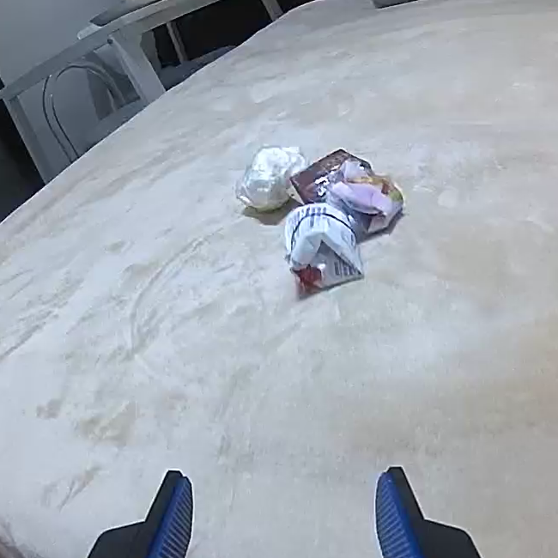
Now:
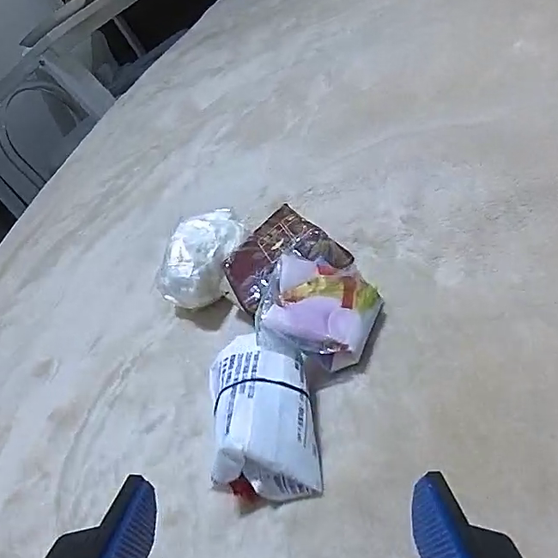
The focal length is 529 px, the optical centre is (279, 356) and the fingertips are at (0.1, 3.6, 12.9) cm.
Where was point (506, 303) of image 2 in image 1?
[482, 211]
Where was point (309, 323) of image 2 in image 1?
[360, 195]
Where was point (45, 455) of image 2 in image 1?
[121, 291]
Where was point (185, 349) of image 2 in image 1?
[250, 233]
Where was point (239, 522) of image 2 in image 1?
[298, 304]
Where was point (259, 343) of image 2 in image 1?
[326, 203]
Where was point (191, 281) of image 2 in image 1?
[267, 183]
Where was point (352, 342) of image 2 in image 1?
[386, 211]
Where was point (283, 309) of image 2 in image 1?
[345, 184]
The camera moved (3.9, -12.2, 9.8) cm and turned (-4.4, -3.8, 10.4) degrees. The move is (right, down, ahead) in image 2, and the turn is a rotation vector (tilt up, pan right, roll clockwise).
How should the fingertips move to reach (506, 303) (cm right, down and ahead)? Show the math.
Same point in image 1: (482, 211)
Lens distortion: too large to triangulate
Depth ≈ 19.4 cm
Right of the camera ≈ 9.0 cm
Down from the camera ≈ -2.1 cm
From the fingertips = (right, down, depth) − fingertips = (9.0, -2.1, 19.4) − (0.1, 3.6, 12.9) = (8.9, -5.7, 6.5) cm
If I closed now, would that point be between the fingertips? no
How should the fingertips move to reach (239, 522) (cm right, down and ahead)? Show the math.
Same point in image 1: (298, 304)
Lens distortion: small
Corrected for the turn = (298, 304) rotated by (4.4, 3.8, -10.4) degrees = (320, 257)
Disparity in y = 257 − 522 = -265 px
Pixels from centre = 257 − 356 = -99 px
Depth = (focal length × move down − pixels from centre × move ahead) ÷ disparity = (529 × (-12.2) − (-99) × 9.8) ÷ (-265) = (-6453.8 − (-970.2)) ÷ (-265) = -5483.6 ÷ (-265) = 20.7 cm
Right of the camera ≈ -1.6 cm
Down from the camera ≈ 6.7 cm
From the fingertips = (right, down, depth) − fingertips = (-1.6, 6.7, 20.7) − (0.1, 3.6, 12.9) = (-1.7, 3.1, 7.8) cm
If I closed now, would that point be between the fingertips? no
